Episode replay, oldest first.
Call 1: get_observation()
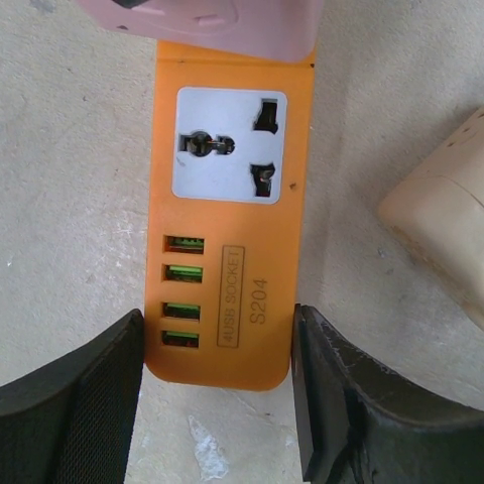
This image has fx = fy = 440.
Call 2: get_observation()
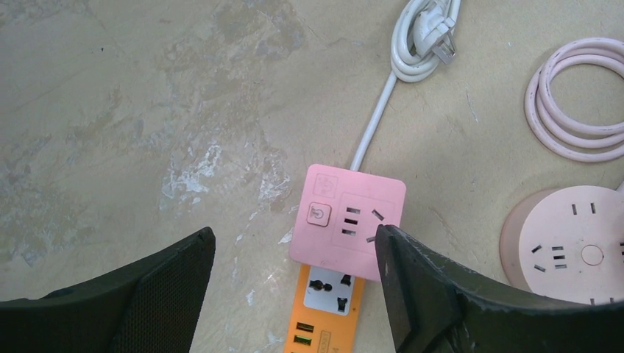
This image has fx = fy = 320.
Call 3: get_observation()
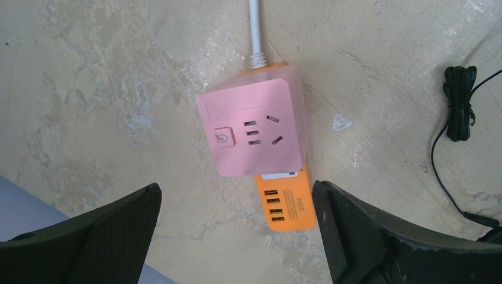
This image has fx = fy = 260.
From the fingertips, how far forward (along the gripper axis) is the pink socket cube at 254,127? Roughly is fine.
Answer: 1 inch
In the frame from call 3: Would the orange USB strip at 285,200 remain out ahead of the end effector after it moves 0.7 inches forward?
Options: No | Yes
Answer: Yes
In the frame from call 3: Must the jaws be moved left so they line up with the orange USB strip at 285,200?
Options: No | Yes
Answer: No
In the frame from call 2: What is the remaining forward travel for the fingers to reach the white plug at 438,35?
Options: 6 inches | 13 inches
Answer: 6 inches
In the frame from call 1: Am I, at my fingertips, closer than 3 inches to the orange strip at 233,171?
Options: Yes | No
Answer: Yes
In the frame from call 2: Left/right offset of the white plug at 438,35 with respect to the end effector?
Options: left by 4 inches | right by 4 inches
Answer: right by 4 inches
